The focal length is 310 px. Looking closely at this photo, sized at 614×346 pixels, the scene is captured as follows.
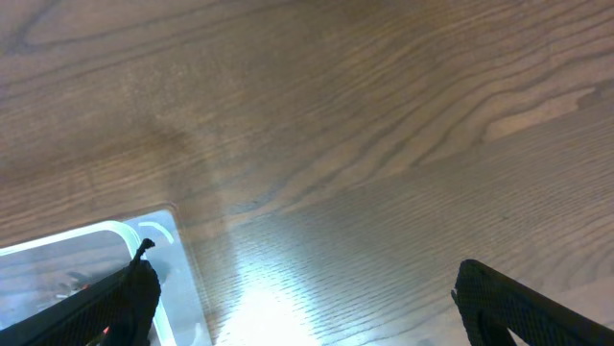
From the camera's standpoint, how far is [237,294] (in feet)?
1.076

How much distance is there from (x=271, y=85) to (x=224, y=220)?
0.146 meters

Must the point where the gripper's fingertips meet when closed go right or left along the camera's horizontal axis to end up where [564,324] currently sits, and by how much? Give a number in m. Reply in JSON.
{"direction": "right", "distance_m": 0.051}

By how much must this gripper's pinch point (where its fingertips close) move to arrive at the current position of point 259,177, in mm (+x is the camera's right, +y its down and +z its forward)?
(-45, -29, 224)

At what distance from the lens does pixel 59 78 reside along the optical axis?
0.310 metres

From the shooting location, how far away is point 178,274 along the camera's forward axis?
32.6 centimetres

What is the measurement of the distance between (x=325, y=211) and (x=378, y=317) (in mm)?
128

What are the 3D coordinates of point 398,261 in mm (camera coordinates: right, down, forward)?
(99, 95, 326)

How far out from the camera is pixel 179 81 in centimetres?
31.0

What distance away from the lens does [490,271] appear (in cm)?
8.3

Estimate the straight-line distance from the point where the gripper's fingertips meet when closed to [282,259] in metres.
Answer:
0.238

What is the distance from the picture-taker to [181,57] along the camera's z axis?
308mm

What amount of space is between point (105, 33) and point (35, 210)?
19.6 centimetres

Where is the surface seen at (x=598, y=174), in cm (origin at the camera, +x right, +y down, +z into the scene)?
(30.5, 0.3, 32.0)

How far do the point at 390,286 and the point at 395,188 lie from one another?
0.104 meters

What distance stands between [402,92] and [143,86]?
26.0 cm

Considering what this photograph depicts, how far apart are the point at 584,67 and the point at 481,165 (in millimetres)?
142

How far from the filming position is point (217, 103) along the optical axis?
0.312 metres

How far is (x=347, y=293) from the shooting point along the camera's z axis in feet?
1.078

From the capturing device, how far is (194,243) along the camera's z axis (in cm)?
32.4

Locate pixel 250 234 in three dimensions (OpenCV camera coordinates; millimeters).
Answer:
(-55, 65, 323)

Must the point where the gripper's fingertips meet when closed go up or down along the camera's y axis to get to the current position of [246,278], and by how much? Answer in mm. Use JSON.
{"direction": "down", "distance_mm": 77}

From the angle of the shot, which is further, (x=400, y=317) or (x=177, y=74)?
(x=400, y=317)
